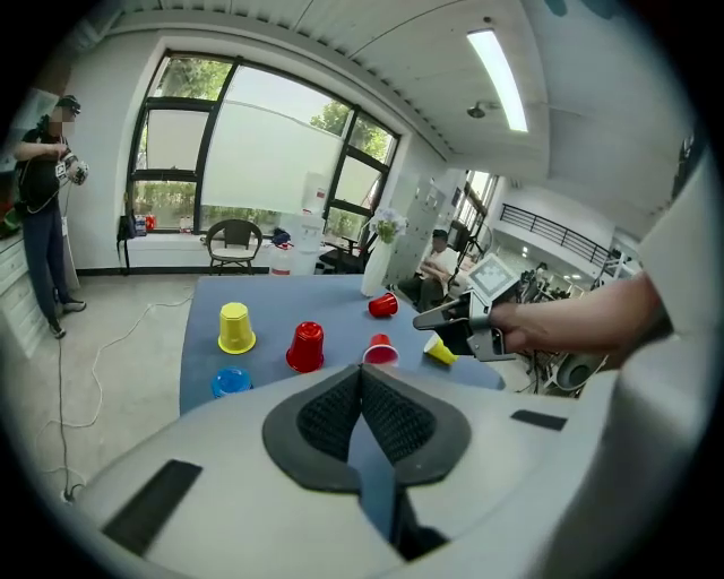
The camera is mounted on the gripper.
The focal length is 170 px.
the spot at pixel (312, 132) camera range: 1.8 m
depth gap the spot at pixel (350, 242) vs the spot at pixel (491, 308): 2.1 m
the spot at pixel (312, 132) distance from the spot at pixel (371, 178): 1.2 m
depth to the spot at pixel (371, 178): 2.6 m
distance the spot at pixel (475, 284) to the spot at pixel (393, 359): 0.2 m
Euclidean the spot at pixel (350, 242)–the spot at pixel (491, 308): 2.2 m
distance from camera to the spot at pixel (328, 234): 2.7 m
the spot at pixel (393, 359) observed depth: 0.3 m
